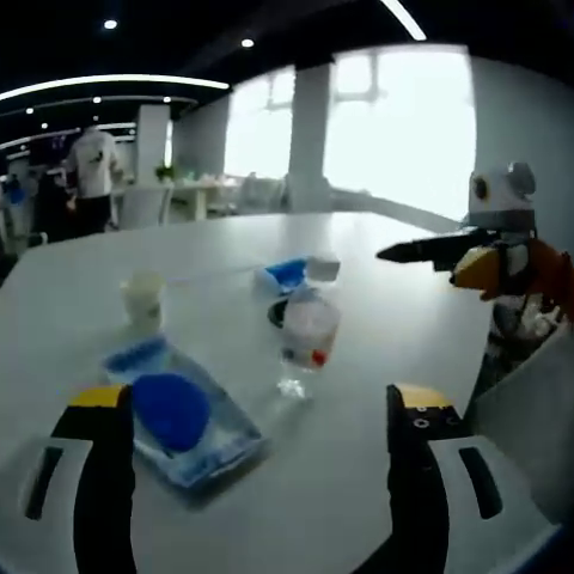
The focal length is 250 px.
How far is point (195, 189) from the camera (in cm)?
364.1
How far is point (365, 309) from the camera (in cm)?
48.8
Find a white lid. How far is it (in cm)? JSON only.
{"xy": [323, 268], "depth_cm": 21.9}
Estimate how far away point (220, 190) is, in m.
3.203
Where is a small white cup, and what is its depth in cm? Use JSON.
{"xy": [136, 301], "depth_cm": 33.6}
